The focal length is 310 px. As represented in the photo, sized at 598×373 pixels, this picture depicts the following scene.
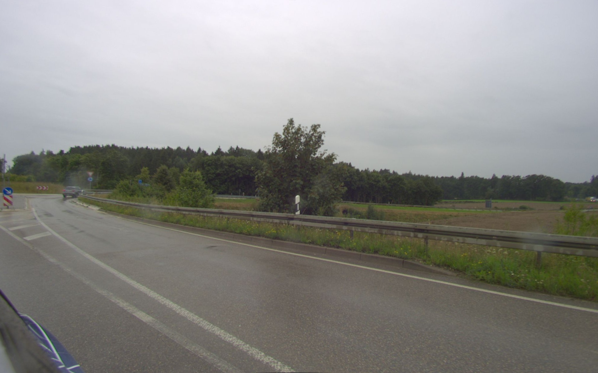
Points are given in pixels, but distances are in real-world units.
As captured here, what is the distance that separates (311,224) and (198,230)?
550cm

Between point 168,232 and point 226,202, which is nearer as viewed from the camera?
point 168,232

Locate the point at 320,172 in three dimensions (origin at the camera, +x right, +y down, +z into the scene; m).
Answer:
(1.31, -0.63, 15.41)

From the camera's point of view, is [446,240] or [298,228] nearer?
[446,240]

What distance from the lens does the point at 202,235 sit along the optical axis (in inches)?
444

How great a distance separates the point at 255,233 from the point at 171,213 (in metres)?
7.67

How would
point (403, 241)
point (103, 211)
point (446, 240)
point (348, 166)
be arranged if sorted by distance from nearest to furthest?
1. point (446, 240)
2. point (403, 241)
3. point (348, 166)
4. point (103, 211)

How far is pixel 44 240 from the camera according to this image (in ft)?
30.5

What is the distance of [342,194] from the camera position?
45.8 feet

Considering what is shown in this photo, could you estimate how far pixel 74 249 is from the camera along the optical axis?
7.94 metres

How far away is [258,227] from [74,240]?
223 inches

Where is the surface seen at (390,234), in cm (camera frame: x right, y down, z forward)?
(247, 123, 800)

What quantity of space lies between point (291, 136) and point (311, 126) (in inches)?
58.7

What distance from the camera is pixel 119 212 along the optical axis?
822 inches

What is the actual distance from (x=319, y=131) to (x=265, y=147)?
290 centimetres

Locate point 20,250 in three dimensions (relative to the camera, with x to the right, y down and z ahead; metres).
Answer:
(-6.91, 1.58, 7.83)

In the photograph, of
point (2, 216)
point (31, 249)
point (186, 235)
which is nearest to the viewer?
point (31, 249)

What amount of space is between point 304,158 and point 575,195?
34.3ft

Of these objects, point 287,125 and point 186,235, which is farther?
point 287,125

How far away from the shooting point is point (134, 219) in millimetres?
17771

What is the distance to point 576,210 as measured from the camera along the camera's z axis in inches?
294

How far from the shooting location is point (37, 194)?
50706mm

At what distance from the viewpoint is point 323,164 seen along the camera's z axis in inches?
588
